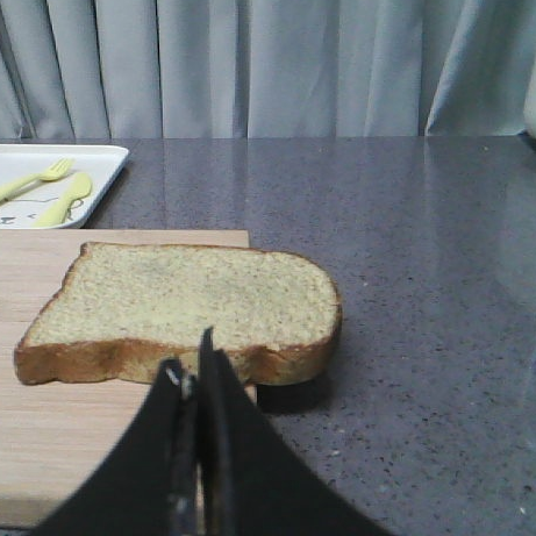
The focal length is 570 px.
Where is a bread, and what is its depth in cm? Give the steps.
Position in the image: (188, 308)
Endpoints: (39, 313), (341, 316)
Size in the image = sqrt((341 - 39)^2 + (316 - 313)^2) = 302 px
True size ≈ 14.1 cm
Depth = focal length * true size / size in the image = 570 * 14.1 / 302 = 26.6 cm
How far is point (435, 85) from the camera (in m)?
0.716
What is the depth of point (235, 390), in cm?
9.6
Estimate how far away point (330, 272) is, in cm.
38.1
